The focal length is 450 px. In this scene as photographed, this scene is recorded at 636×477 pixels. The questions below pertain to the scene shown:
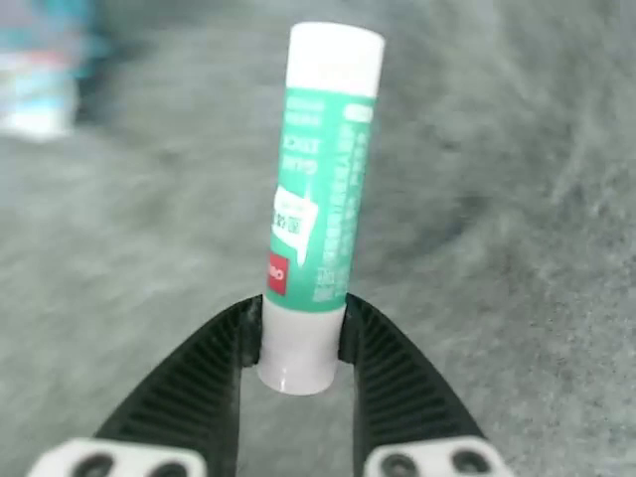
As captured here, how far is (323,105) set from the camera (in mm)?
96

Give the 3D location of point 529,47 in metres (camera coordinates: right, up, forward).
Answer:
(0.065, 0.062, 0.145)

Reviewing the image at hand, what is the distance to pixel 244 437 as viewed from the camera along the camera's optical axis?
0.590 feet

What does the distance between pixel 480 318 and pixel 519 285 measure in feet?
0.062

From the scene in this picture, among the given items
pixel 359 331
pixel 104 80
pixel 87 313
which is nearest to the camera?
pixel 359 331

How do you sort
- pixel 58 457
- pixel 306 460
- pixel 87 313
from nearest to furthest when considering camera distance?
pixel 58 457 < pixel 87 313 < pixel 306 460

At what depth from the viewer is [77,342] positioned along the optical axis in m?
0.165

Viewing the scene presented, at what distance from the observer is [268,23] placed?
13.8cm

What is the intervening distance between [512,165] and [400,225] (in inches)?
1.71

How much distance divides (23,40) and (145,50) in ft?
0.118

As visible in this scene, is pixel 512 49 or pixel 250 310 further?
pixel 512 49

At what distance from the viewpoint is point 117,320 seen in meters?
0.163

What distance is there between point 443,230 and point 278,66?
0.079 metres

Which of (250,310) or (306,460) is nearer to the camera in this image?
(250,310)

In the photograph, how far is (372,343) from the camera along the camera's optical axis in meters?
0.109

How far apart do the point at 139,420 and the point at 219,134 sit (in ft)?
0.310

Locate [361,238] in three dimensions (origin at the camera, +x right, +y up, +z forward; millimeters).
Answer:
(12, 0, 160)

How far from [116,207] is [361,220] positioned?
0.083m

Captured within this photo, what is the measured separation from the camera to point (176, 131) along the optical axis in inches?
5.73

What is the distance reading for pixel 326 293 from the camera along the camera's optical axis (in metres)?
0.111

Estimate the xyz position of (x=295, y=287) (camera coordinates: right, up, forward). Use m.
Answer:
(-0.008, -0.012, 0.109)

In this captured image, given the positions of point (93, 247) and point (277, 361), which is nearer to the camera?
point (277, 361)

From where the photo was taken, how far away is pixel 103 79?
0.139 metres
